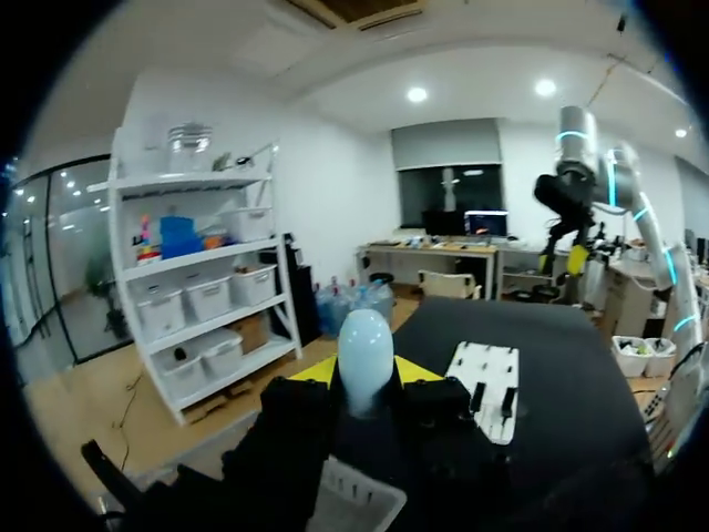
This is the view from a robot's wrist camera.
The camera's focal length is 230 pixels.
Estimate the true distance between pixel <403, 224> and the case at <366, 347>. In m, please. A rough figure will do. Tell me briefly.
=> Roughly 3.5 meters.
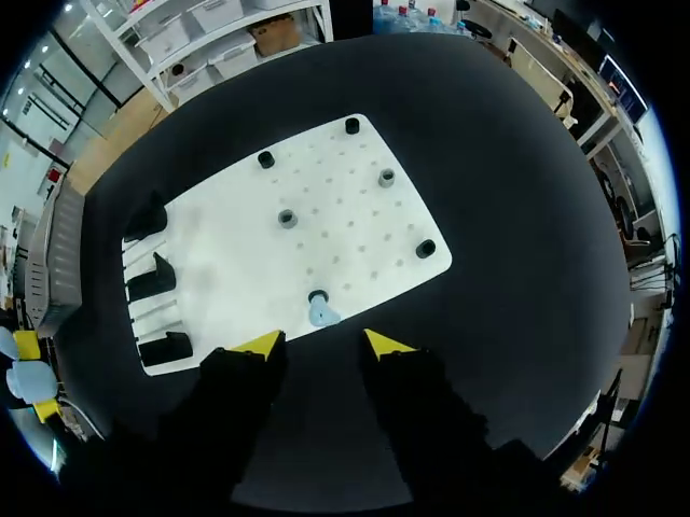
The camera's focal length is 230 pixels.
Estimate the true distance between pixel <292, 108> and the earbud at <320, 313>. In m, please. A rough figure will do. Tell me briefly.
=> Roughly 0.2 meters.
